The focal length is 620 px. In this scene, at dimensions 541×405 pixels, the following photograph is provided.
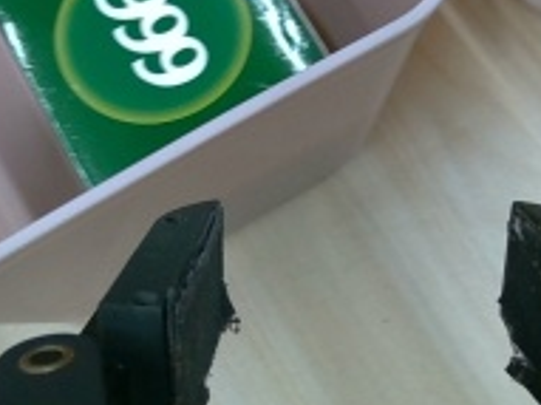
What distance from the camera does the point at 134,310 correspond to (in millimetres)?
73

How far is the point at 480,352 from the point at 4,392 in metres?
0.20

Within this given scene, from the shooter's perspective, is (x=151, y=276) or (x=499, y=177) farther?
(x=499, y=177)

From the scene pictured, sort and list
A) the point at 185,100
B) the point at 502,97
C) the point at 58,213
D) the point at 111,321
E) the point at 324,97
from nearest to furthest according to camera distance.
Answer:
the point at 111,321 < the point at 58,213 < the point at 324,97 < the point at 185,100 < the point at 502,97

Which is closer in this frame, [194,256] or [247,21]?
[194,256]

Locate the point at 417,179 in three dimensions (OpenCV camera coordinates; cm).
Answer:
(5.9, -0.9, 24.3)

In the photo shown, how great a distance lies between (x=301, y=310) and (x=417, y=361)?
0.05 m

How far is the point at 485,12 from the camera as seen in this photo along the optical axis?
257 millimetres

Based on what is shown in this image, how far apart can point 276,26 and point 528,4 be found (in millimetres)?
144

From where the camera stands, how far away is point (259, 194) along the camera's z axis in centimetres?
19.6

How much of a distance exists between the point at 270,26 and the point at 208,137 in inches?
2.67

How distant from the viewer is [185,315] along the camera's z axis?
0.08 meters

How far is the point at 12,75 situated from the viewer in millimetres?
253

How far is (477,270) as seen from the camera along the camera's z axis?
23.5 centimetres

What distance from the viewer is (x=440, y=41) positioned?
0.836 ft

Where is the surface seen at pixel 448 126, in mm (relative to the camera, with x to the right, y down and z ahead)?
(73, -31, 247)

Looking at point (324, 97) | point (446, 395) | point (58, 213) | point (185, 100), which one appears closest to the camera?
point (58, 213)

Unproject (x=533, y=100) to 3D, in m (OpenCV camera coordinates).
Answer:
(0.109, -0.042, 0.248)

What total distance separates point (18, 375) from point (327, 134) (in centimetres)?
11.9

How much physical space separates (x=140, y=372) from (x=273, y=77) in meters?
0.11

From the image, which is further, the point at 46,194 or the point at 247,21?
the point at 46,194

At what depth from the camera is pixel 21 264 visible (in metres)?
0.12

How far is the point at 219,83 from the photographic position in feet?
0.55
